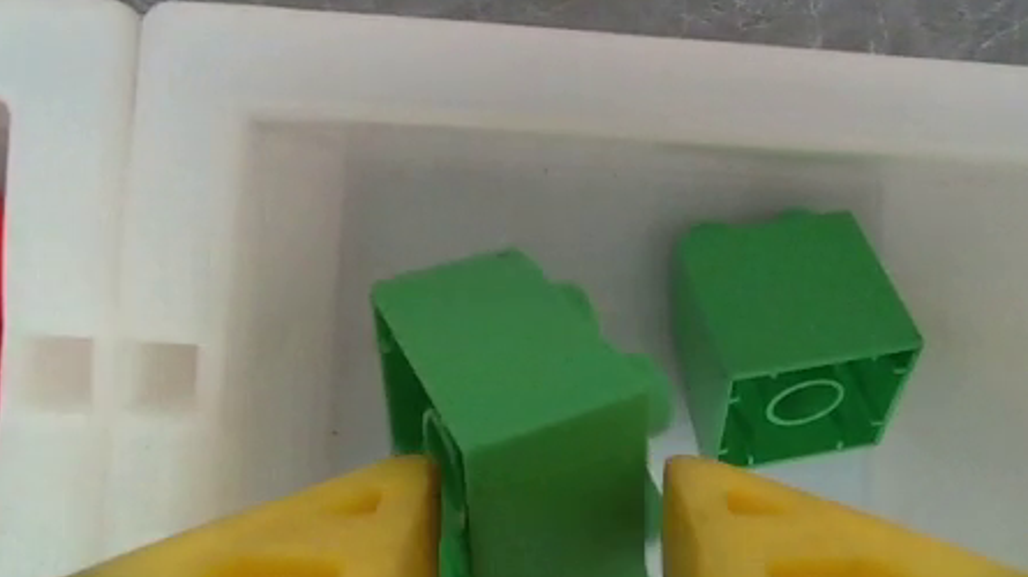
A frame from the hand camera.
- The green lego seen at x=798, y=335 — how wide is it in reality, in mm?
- I'd say 38mm.
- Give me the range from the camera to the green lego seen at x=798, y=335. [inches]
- The camera is 5.4in from the green lego seen at x=798, y=335.
